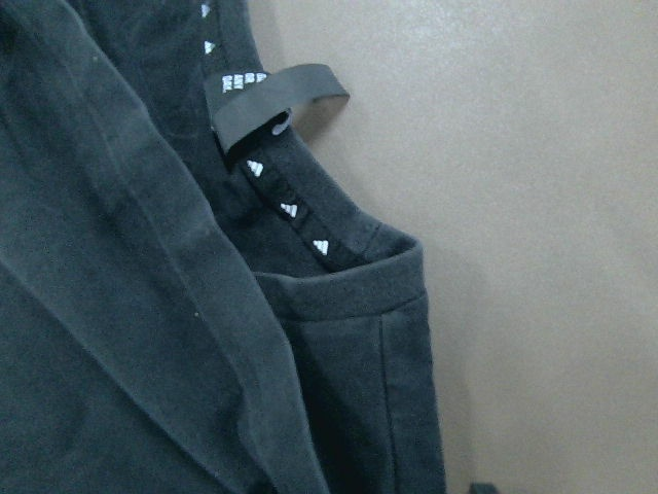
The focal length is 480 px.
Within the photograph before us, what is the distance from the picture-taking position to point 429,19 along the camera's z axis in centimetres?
18.4

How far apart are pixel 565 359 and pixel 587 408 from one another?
0.02m

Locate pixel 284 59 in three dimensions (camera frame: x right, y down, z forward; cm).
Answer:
(-1.9, -7.5, 19.3)

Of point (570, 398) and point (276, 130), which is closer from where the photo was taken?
point (570, 398)

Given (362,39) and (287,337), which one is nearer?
(287,337)

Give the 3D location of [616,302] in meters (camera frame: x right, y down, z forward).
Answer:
(0.092, 0.018, 0.152)

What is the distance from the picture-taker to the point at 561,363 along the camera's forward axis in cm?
15.2

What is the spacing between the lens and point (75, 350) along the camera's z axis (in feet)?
0.56

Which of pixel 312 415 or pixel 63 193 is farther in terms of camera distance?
pixel 63 193

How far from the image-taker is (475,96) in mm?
174

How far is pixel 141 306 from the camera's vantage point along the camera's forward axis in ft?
0.54

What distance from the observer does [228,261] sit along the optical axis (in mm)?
158

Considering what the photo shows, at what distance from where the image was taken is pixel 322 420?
0.15 meters

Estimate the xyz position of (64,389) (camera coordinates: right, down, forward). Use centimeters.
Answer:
(-9.5, 5.1, 16.9)

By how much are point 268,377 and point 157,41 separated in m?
0.14

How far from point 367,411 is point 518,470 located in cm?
5.2

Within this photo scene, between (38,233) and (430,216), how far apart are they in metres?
0.14

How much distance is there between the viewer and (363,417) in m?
0.14

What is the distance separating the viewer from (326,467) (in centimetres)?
15.0

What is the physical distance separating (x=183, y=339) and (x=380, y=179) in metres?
0.09

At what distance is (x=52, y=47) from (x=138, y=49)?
3.1cm
